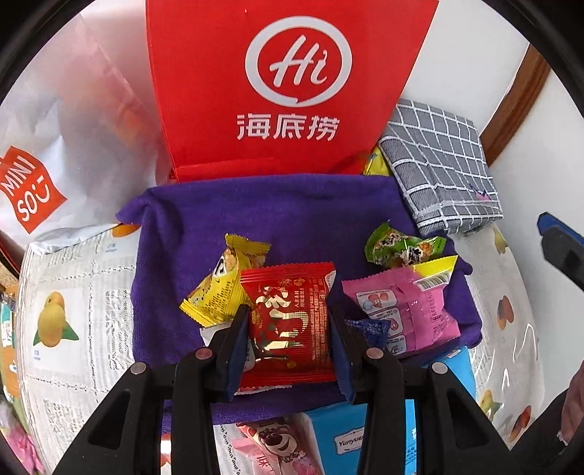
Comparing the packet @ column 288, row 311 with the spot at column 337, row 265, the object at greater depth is the spot at column 337, row 265.
